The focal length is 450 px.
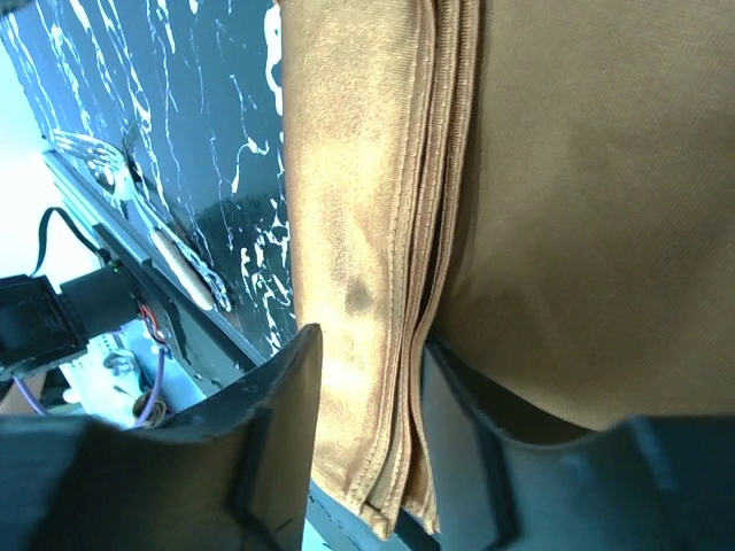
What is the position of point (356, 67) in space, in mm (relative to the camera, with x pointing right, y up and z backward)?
(-4, 54, -114)

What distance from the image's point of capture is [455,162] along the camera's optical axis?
4.30 inches

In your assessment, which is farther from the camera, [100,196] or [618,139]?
[100,196]

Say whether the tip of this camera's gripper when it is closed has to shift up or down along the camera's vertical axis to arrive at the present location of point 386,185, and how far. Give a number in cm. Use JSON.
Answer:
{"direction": "up", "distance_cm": 4.5}

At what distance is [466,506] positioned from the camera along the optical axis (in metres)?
0.071

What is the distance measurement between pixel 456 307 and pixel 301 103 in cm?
7.5

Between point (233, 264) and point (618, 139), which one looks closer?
point (618, 139)

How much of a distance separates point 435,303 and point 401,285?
0.011 meters

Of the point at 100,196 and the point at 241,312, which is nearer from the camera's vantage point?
the point at 241,312

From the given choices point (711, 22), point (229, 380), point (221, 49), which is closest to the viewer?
point (711, 22)

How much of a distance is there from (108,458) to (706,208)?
0.307 feet

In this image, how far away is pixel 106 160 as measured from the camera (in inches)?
13.49

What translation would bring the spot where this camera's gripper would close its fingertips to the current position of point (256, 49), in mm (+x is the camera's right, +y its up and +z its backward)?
(-39, 101, -10)

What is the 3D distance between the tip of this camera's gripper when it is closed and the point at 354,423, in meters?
0.041

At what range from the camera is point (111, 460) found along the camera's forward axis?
0.037 m

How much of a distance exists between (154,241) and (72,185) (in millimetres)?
314

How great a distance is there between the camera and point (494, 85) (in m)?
0.095

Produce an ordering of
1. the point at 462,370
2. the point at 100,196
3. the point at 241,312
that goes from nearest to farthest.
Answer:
the point at 462,370 → the point at 241,312 → the point at 100,196

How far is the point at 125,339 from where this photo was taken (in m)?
0.768

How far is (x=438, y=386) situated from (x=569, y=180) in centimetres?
5.2

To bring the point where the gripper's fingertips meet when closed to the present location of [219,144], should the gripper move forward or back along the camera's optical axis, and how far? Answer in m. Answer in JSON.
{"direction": "forward", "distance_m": 0.061}

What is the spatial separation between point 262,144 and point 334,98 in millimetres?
70

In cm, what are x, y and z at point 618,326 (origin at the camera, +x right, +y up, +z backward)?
(5.4, -1.0, -9.8)

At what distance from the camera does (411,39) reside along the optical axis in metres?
0.101

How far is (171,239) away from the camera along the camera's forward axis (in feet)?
1.062

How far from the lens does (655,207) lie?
0.271 feet

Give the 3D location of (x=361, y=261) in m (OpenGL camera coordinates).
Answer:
(-0.003, 0.006, -0.139)
